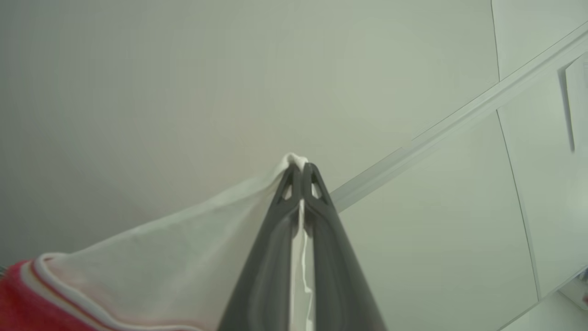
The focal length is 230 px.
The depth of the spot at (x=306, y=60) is 43.6 centimeters.
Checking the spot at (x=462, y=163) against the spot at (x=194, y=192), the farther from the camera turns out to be the spot at (x=462, y=163).
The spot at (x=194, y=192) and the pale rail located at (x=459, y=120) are 67.9 centimeters apart.
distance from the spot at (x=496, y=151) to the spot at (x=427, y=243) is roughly 34.6 centimeters
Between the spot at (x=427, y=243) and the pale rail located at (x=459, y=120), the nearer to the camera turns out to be the pale rail located at (x=459, y=120).
